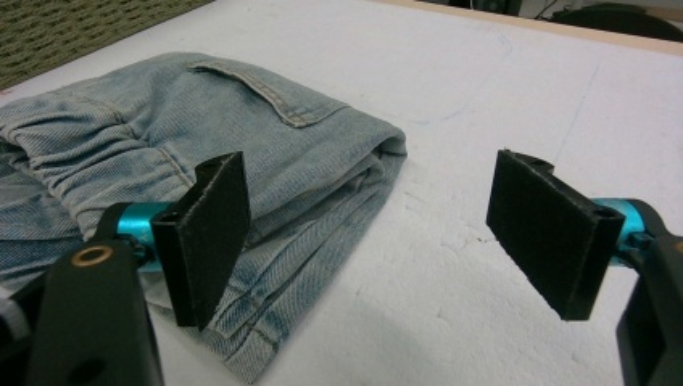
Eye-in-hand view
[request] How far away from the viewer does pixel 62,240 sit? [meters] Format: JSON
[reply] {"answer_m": 0.155}
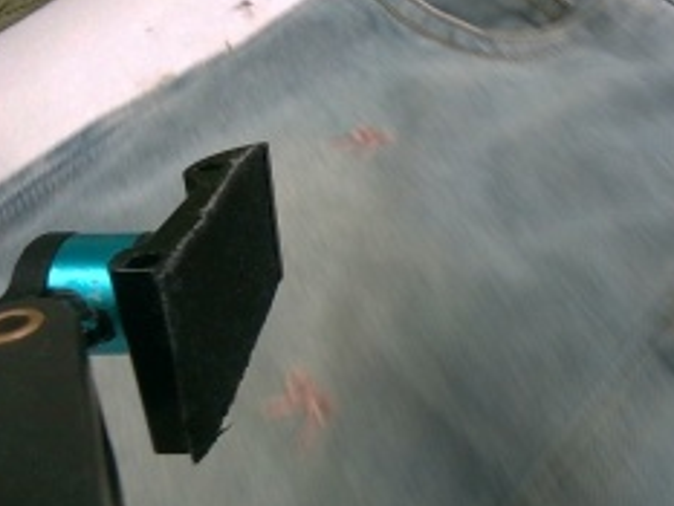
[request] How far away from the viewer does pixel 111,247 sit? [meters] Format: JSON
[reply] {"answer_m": 0.087}
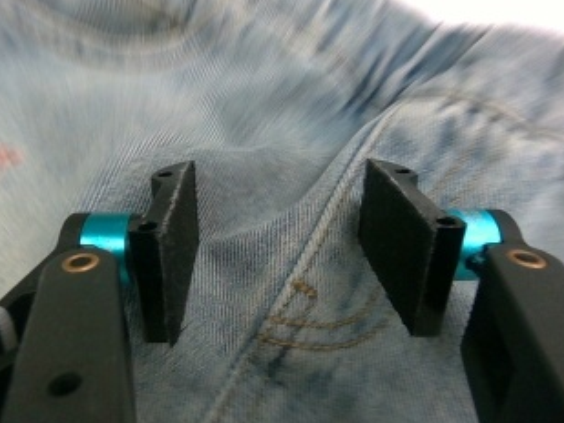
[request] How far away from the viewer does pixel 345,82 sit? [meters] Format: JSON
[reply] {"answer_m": 0.140}
